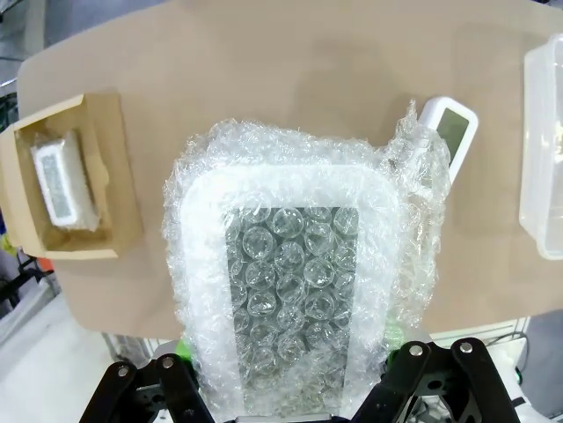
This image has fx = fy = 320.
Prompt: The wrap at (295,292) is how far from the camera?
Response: Maybe 9.3 cm.

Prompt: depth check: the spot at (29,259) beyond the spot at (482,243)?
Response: Yes.

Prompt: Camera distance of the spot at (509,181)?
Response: The camera is 42.5 cm from the spot at (509,181).

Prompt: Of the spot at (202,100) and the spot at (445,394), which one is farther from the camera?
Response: Farther: the spot at (202,100)

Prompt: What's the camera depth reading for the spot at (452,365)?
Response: Somewhere near 8.8 cm.

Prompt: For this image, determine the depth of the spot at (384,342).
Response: 10.0 cm.

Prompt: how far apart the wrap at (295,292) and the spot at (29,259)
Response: They're about 213.7 cm apart.

